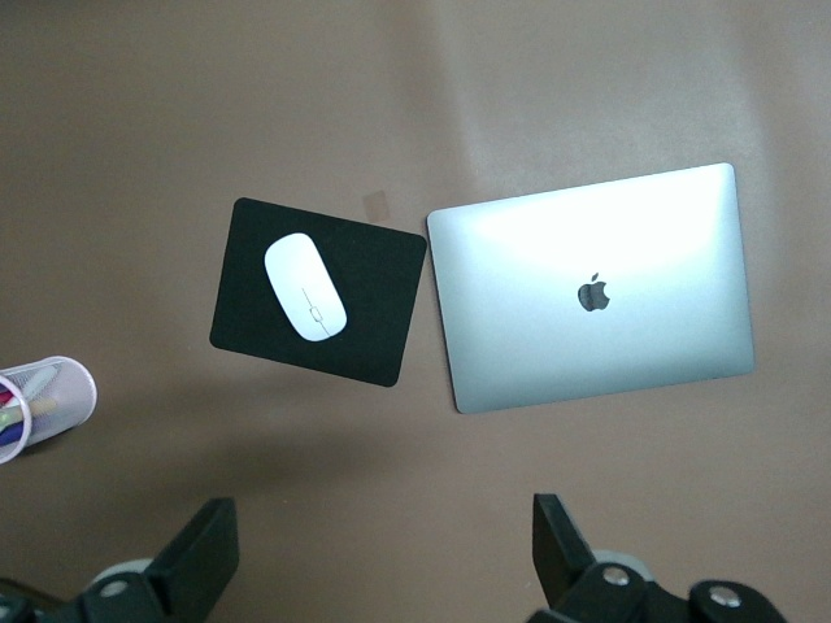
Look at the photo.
**Question:** If this photo were rotated 90 degrees counterclockwise, would the laptop end up below or above the pink cup?
**Answer:** Above

**Question:** If the wrist camera were aimed at the pink cup, which way should it pan to aim at the laptop, right or left?
**Answer:** Right

